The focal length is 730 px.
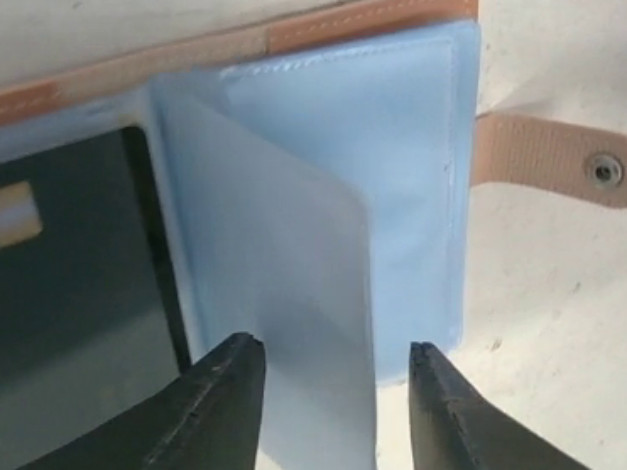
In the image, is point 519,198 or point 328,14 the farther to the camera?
point 519,198

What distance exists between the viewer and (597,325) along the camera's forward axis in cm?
30.4

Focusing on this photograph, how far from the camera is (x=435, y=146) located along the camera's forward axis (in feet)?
0.602

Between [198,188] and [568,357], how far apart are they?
0.211m

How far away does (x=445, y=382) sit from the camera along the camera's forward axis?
11.2cm

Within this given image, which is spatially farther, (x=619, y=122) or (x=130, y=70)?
(x=619, y=122)

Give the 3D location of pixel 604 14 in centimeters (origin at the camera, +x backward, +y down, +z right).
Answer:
(-21.7, -6.6, 8.7)

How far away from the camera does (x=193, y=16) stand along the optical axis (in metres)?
0.147

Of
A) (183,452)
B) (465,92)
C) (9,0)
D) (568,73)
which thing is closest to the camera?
(183,452)

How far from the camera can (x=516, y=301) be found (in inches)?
10.20

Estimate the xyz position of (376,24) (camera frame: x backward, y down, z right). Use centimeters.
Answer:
(-17.1, -4.8, 1.5)

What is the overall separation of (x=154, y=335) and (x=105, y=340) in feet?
0.038

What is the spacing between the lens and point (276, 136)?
0.158 meters

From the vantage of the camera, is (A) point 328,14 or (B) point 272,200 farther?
(A) point 328,14

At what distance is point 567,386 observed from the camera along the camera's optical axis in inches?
12.36

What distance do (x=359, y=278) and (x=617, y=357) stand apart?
9.60 inches

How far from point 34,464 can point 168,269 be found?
7.8 cm

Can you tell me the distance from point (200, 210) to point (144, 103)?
24 millimetres

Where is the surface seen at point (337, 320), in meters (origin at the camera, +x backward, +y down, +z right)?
(-0.141, 0.017, 0.005)

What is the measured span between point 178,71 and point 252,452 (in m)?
0.076

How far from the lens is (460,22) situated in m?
0.178

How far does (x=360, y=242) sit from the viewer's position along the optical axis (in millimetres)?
131

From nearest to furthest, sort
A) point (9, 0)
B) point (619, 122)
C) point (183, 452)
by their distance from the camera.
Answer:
1. point (183, 452)
2. point (9, 0)
3. point (619, 122)
